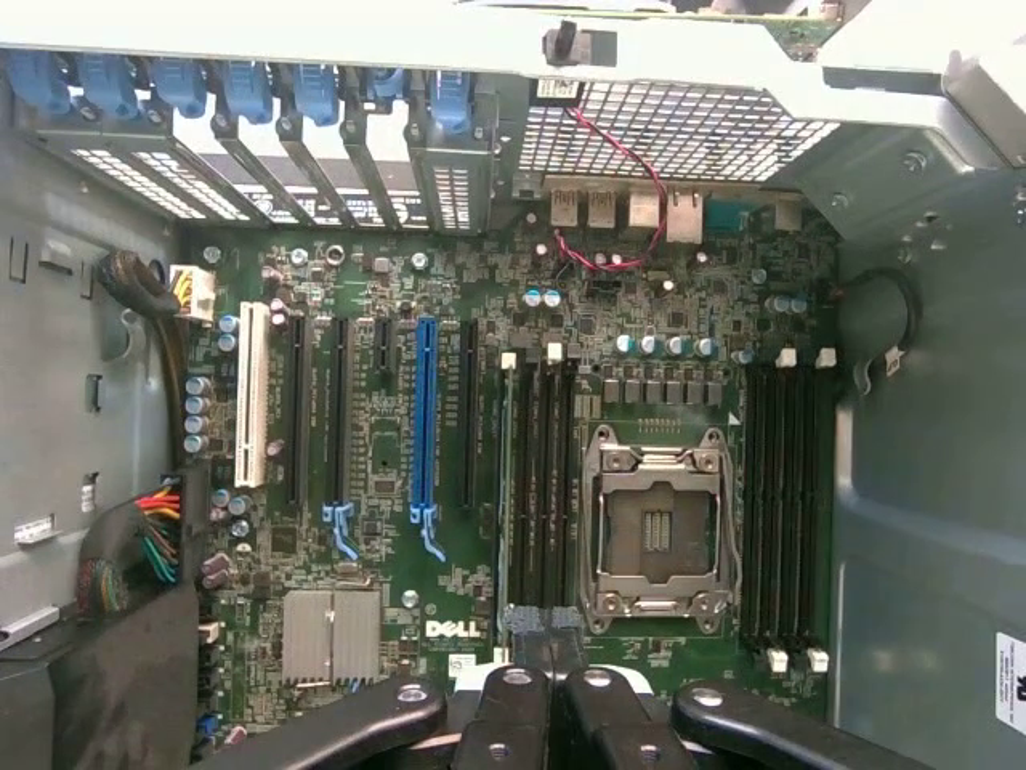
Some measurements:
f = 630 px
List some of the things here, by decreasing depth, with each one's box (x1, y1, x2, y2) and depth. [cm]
black RAM slot: [741, 366, 768, 648], 32.0 cm
green computer motherboard: [186, 202, 837, 732], 30.9 cm
black RAM slot: [457, 319, 479, 507], 30.5 cm
black RAM slot: [325, 319, 351, 502], 30.2 cm
blue PCI slot: [410, 316, 446, 561], 30.1 cm
black RAM slot: [284, 314, 313, 507], 30.1 cm
blue plastic latch: [422, 505, 446, 563], 29.9 cm
blue plastic latch: [333, 502, 359, 560], 29.9 cm
white PCI slot: [234, 302, 271, 488], 29.4 cm
black cable bundle: [96, 250, 186, 467], 24.5 cm
blue plastic latch: [367, 69, 404, 103], 19.2 cm
blue plastic latch: [431, 71, 471, 135], 19.0 cm
blue plastic latch: [293, 64, 340, 127], 18.9 cm
blue plastic latch: [223, 61, 273, 125], 18.8 cm
blue plastic latch: [151, 58, 207, 119], 18.8 cm
blue plastic latch: [79, 53, 139, 120], 18.6 cm
blue plastic latch: [6, 51, 72, 116], 18.5 cm

